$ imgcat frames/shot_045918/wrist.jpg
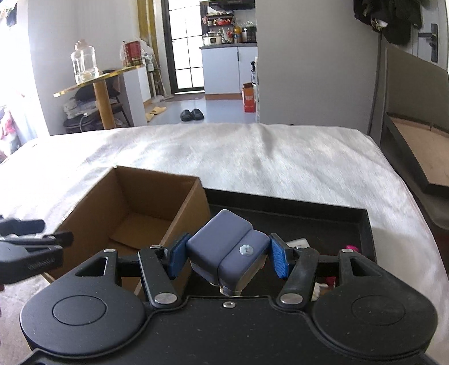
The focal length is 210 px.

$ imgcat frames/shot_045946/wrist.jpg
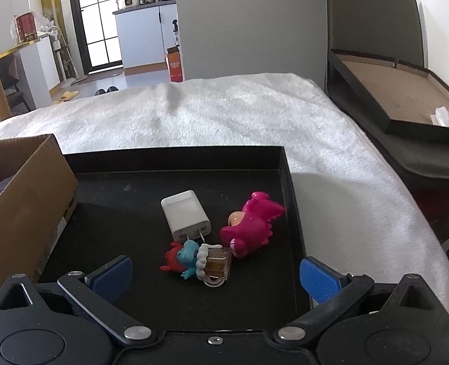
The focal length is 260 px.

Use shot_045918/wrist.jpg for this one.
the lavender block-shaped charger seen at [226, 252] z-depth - 11.3 cm
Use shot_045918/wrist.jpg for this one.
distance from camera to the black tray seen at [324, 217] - 29.9 cm
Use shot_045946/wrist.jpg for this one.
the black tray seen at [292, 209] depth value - 22.6 cm
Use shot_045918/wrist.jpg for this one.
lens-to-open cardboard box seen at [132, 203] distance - 32.1 cm
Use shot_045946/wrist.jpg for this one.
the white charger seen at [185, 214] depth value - 22.9 cm
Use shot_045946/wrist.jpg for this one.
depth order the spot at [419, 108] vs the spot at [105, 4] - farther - the spot at [105, 4]
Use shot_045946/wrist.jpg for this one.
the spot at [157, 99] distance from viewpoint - 54.6 cm
